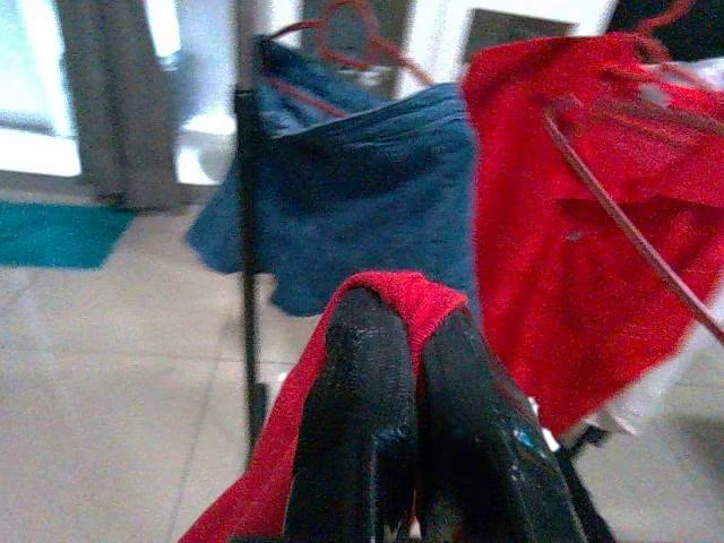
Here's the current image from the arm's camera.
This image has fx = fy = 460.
The picture puts the surface at (413,175) at a depth of 472 millimeters.
The nearer to the camera, of the surface at (647,210) and the surface at (235,243), is the surface at (647,210).
Measured from the camera, the surface at (235,109) is 494 millimeters away.
Of the surface at (322,97) and the surface at (561,322), the one with the larger depth is the surface at (561,322).
Along the camera's viewing axis, the surface at (556,134) is 552 millimeters out.
Between the surface at (413,175) and the surface at (556,134), the distance is 208 millimeters.
